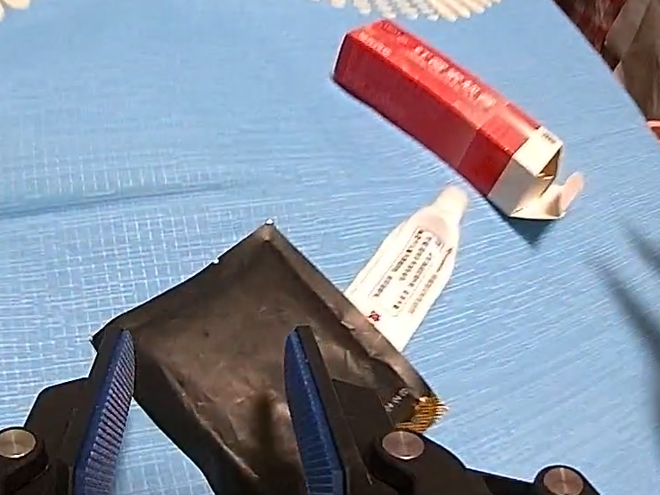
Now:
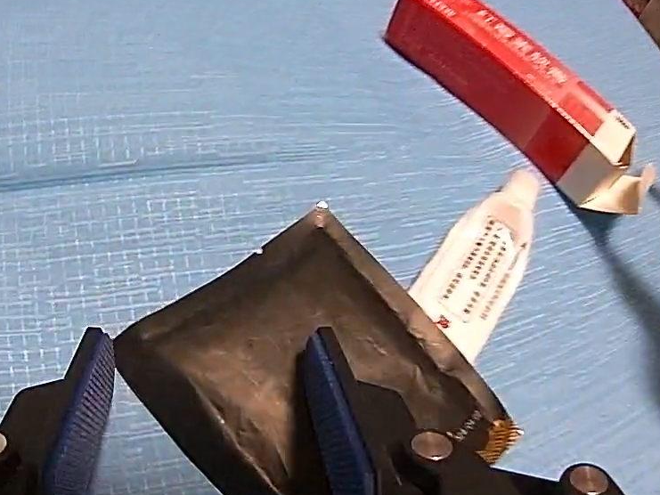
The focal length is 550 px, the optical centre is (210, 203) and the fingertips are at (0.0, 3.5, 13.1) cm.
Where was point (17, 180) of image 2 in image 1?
[18, 208]
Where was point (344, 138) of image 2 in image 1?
[291, 166]
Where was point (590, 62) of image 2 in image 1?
[532, 84]
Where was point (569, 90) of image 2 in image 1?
[496, 113]
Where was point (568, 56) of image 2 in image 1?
[505, 81]
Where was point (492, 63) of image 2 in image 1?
[425, 94]
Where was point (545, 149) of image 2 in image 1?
[478, 166]
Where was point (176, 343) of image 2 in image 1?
[146, 335]
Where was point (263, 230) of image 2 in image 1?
[219, 244]
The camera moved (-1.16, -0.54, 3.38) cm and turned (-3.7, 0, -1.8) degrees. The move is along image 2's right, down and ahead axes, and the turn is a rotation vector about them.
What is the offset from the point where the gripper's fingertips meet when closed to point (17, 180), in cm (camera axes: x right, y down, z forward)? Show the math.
In image 1: (18, 208)
Lens distortion: too large to triangulate
Depth ≈ 14.2 cm
Right of the camera ≈ -5.2 cm
Down from the camera ≈ -0.6 cm
Offset = (right, down, depth) − fingertips = (-5.2, -0.6, 14.2) − (0.0, 3.5, 13.1) = (-5.2, -4.1, 1.1) cm
Between the fingers? no
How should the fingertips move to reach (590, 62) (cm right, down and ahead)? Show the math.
In image 1: (532, 84)
Lens distortion: too large to triangulate
Depth ≈ 22.4 cm
Right of the camera ≈ 19.4 cm
Down from the camera ≈ -7.2 cm
Offset = (right, down, depth) − fingertips = (19.4, -7.2, 22.4) − (0.0, 3.5, 13.1) = (19.4, -10.7, 9.3) cm
Between the fingers? no
